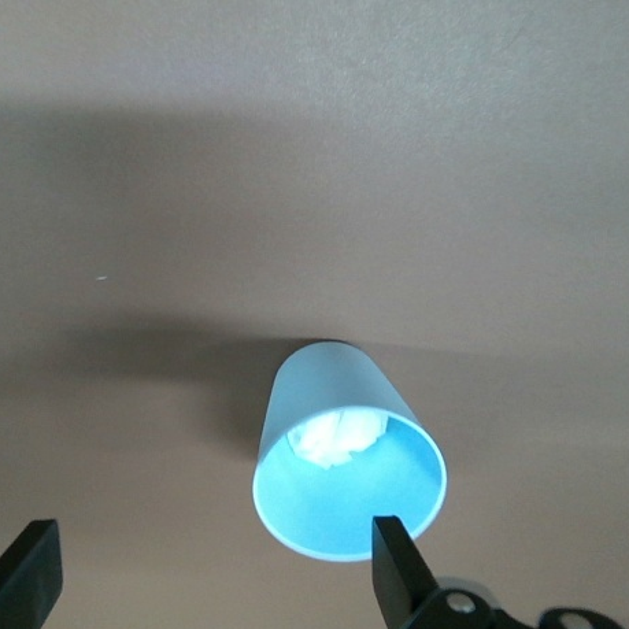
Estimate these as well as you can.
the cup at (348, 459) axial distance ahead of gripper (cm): 10
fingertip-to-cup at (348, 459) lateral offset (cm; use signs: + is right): +6
